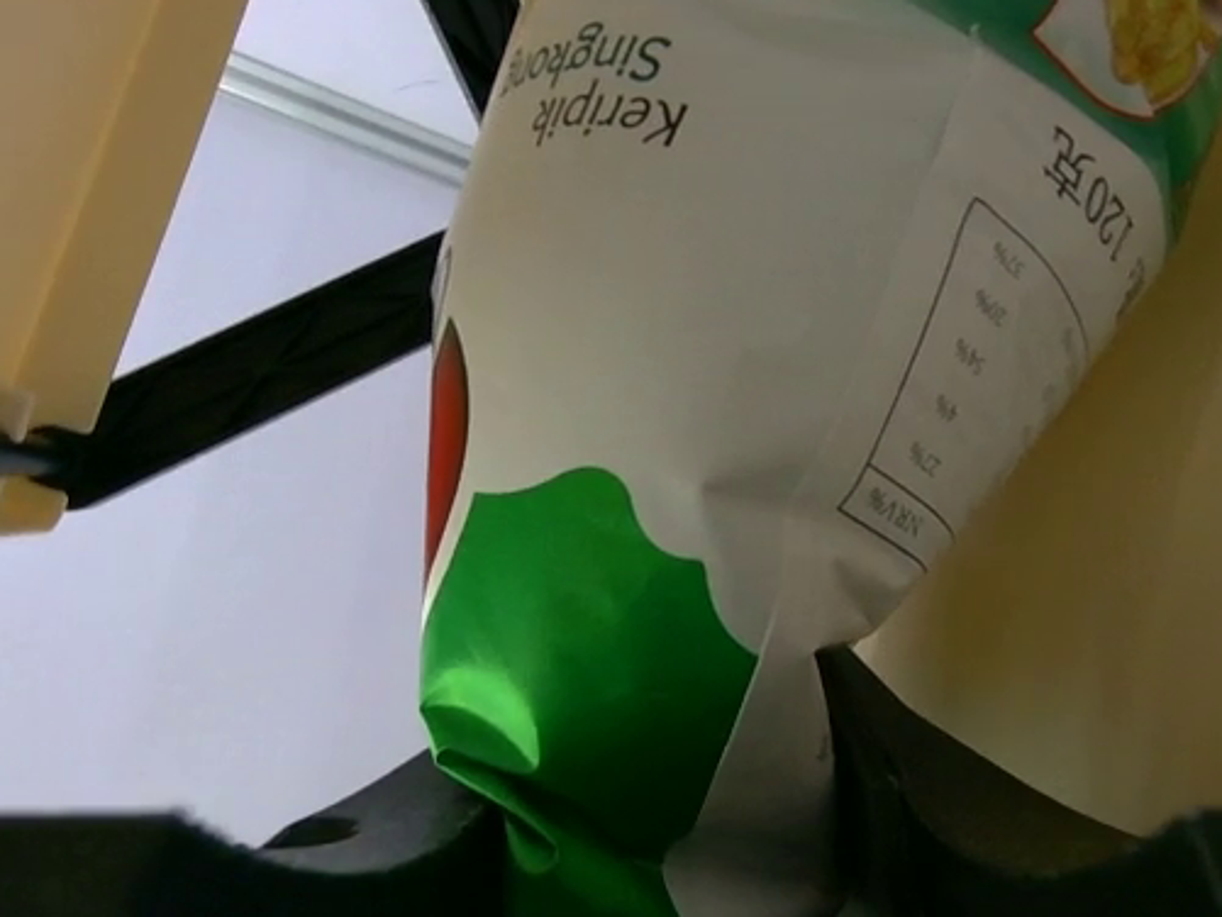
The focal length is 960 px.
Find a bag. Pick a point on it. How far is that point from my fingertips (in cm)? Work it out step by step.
Where the fingertips would meet: pixel (700, 647), depth ≈ 14.9 cm
Bag: pixel (728, 413), depth ≈ 9.3 cm
Ahead = object depth − fingertip depth = 9.3 − 14.9 = -5.6 cm
Right of the fingertips ≈ 0.3 cm
Down from the fingertips ≈ -3.0 cm
Distance = √(ahead² + right² + down²) = √((-5.6)² + 0.3² + (-3.0)²) = 6.4 cm
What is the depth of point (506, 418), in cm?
9.6
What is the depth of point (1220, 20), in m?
0.111
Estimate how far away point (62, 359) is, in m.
0.230
